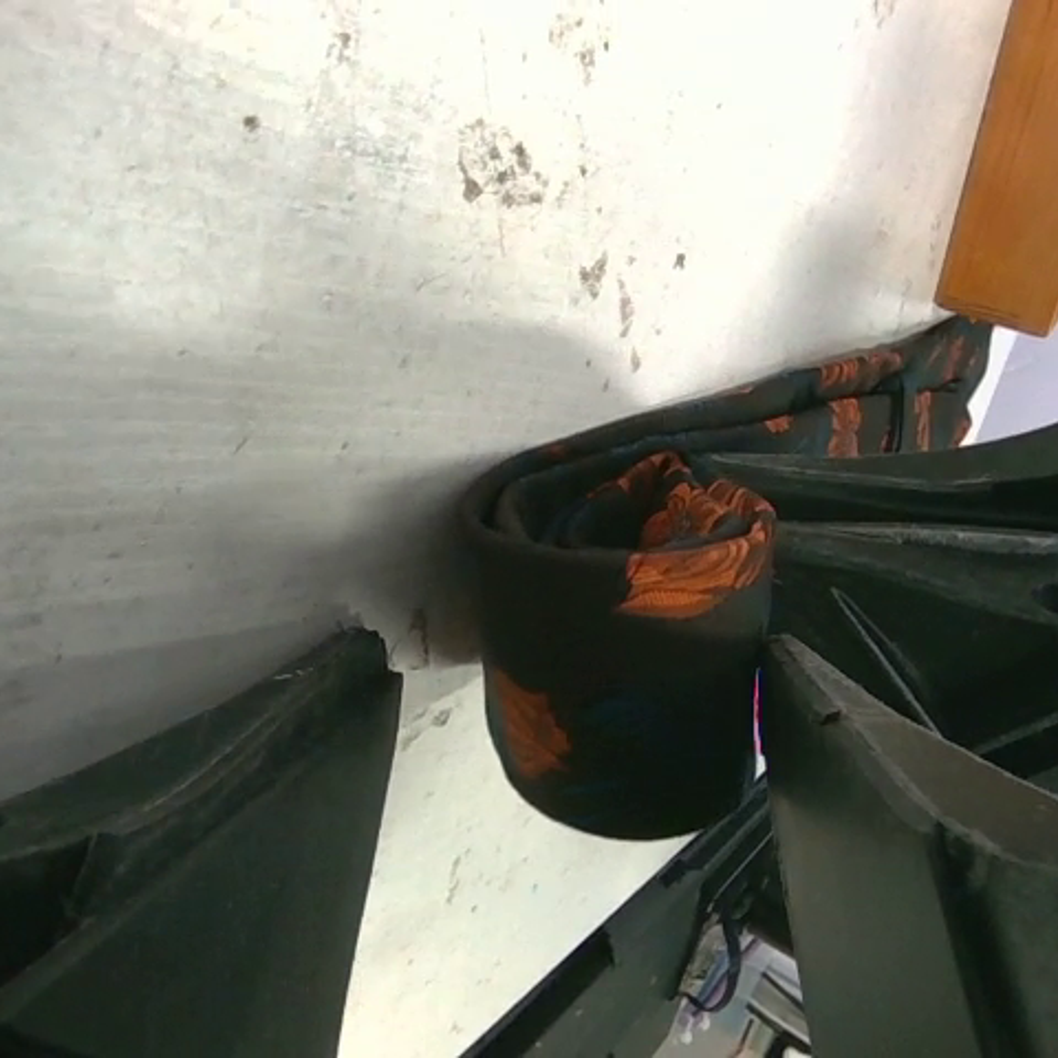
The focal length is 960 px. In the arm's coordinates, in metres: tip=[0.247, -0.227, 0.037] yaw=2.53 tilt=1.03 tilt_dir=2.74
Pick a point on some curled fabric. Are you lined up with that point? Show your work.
Curled fabric: at (651, 627)
Spot straight below the gripper: (570, 649)
Offset right in the image ~ 0.003 m
Offset up in the image ~ 0.007 m
Image right, in the arm's axes = (cos(yaw), sin(yaw)) = (cos(2.53), sin(2.53)) = (-0.819, 0.574)
Image up, in the arm's axes = (-sin(yaw), cos(yaw)) = (-0.574, -0.819)
Move = offset right * image right + offset up * image up = 0.003 * (-0.819, 0.574) + 0.007 * (-0.574, -0.819) = (-0.006, -0.004) m
New position = tip + move = (0.247, -0.227) + (-0.006, -0.004) = (0.241, -0.231) m
Distance to move = sqrt((-0.006)**2 + (-0.004)**2) = 0.007 m
Lined up (within 0.02 m)? 0.007 < 0.02, so yes
